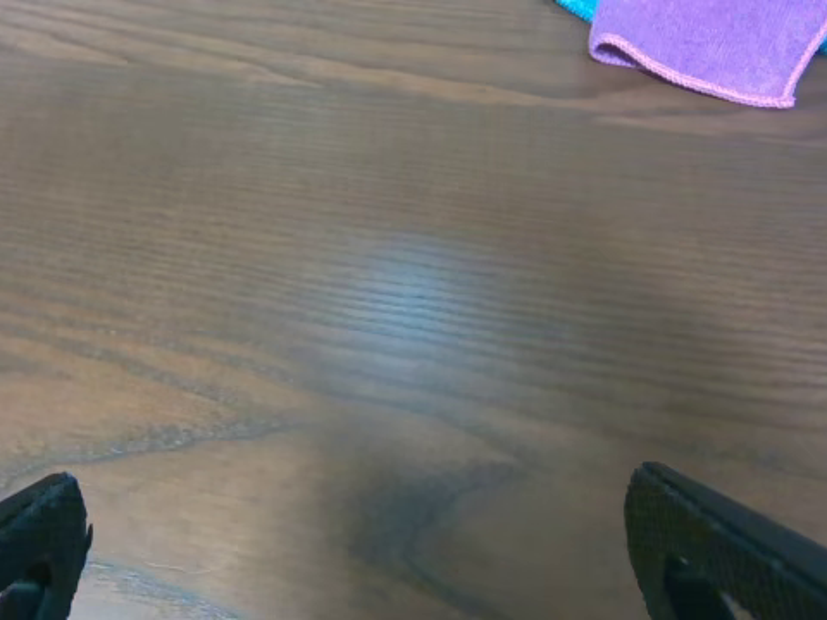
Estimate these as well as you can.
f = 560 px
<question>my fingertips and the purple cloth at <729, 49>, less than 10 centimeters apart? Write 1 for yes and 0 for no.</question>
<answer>0</answer>
